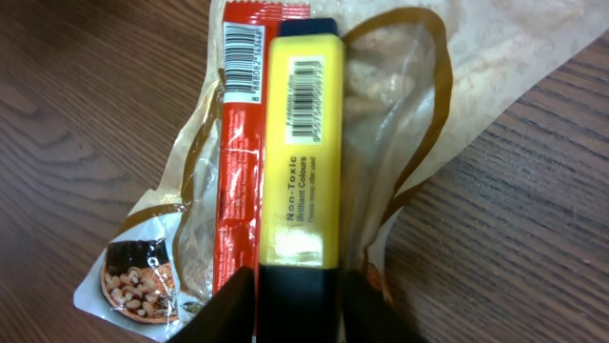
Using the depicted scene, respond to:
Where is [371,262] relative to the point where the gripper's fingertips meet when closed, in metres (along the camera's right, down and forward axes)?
(0.029, 0.003, 0.032)

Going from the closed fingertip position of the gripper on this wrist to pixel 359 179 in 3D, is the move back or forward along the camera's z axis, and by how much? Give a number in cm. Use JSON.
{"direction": "forward", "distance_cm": 2.8}

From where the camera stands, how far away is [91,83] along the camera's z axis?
0.201m

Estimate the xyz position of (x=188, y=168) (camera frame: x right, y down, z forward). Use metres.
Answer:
(-0.052, -0.001, 0.141)

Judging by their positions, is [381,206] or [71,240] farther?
[71,240]

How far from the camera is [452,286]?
4.80 inches

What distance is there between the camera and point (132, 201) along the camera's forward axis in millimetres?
181

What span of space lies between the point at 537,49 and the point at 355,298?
108 millimetres

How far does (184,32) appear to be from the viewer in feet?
0.583

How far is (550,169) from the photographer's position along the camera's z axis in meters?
0.114

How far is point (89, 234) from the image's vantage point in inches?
7.56

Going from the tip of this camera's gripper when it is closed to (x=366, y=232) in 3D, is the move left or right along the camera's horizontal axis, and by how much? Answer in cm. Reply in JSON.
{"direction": "right", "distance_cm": 2.6}

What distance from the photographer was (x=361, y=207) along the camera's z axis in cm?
12.3

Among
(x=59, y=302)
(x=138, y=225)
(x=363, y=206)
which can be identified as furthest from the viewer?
(x=59, y=302)

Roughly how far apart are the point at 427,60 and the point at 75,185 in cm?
21.9

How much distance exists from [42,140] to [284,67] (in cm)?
20.9

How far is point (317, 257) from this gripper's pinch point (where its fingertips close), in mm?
12

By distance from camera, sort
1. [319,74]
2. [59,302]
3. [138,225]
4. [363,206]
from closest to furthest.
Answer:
1. [319,74]
2. [363,206]
3. [138,225]
4. [59,302]

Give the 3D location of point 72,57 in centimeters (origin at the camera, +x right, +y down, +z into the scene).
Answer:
(-15.8, -7.7, 21.0)

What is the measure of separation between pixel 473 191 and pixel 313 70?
0.079 m

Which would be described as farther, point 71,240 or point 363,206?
point 71,240

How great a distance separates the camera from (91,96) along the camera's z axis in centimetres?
20.1

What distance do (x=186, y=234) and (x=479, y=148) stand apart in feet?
0.423

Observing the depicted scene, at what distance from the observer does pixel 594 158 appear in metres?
0.109

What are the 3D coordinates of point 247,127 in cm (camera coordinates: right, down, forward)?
(-1.9, -1.5, 11.1)

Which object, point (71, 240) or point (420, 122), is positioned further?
point (71, 240)

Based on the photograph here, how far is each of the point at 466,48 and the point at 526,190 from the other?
58 millimetres
